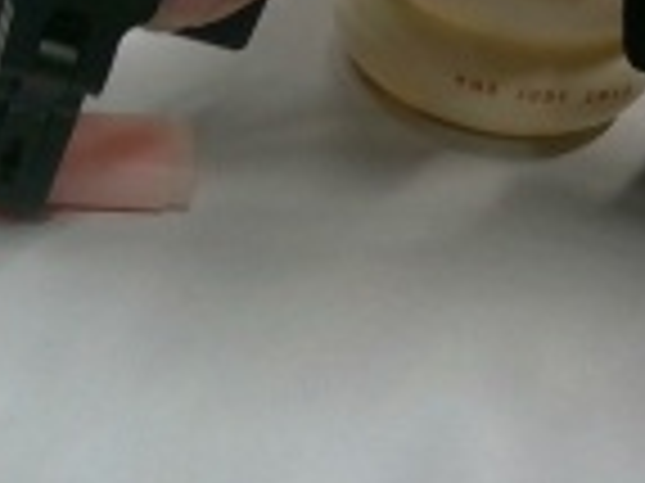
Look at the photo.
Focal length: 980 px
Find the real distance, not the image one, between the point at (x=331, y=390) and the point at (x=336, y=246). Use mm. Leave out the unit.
45
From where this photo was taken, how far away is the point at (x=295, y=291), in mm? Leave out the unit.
237
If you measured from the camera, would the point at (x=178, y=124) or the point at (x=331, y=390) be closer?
point at (x=331, y=390)
